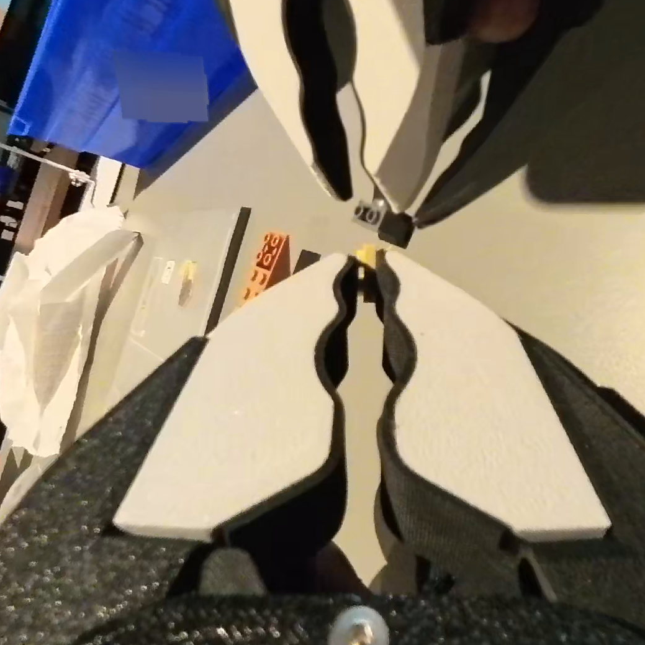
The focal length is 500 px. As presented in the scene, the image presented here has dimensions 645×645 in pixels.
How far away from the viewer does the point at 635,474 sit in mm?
67

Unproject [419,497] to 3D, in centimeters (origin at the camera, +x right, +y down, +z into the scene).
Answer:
(1.3, 2.4, 6.8)

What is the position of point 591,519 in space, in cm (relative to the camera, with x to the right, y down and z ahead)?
(3.5, 2.5, 6.3)

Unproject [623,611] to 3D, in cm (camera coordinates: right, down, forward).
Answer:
(3.3, 3.2, 5.4)

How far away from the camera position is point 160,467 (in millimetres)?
74

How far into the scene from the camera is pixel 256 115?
0.971ft

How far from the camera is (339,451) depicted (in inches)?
2.93

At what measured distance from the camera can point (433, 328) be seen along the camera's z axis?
0.096 meters

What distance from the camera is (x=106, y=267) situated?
17.79 inches

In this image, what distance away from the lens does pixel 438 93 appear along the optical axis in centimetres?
12.2

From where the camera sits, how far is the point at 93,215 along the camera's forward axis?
0.489 metres

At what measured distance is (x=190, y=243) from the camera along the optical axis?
31.6cm
